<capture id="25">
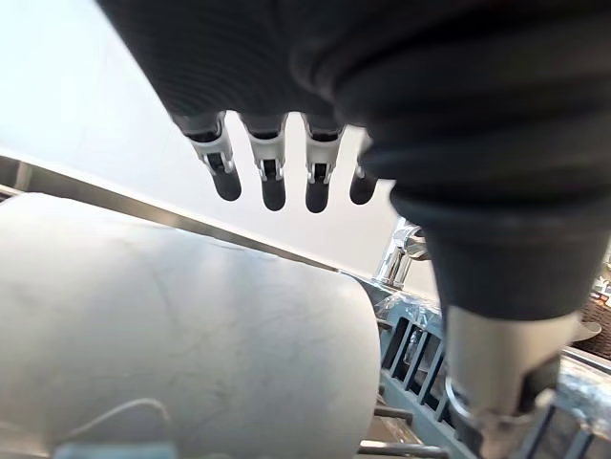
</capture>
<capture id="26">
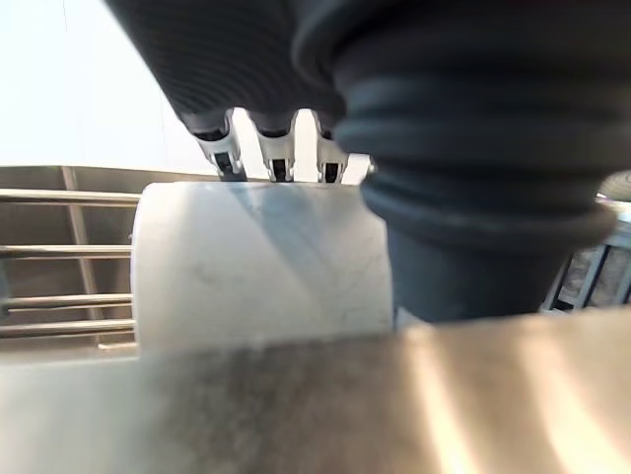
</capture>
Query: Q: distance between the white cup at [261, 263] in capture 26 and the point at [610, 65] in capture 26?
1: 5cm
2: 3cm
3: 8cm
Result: 3
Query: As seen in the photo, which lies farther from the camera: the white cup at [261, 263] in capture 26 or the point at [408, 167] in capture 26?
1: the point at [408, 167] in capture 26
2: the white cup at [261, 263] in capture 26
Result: 2
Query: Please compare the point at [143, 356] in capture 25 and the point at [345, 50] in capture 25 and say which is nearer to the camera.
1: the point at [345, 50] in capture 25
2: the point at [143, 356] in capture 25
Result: 1
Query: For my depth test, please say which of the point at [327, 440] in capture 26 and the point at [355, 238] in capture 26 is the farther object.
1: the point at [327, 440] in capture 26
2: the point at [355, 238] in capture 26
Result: 2
